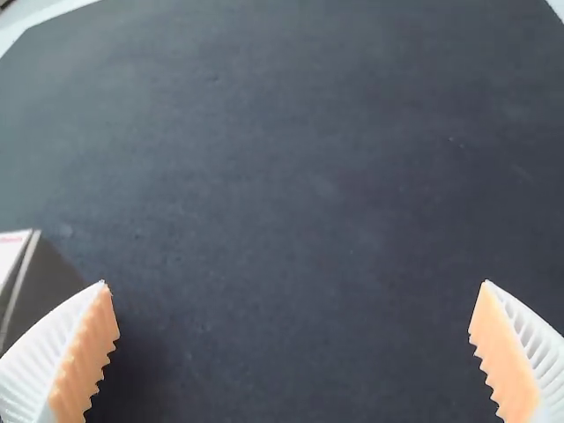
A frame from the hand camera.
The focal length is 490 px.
- In this image, which is closer: the surface at 400,208 or the surface at 91,210?
= surface at 400,208
- For this photo, is the surface at 411,233 or the surface at 531,348 closer to the camera?
= surface at 531,348
- What's the z-distance of the surface at 402,288 from the camera, in meters?
= 0.296
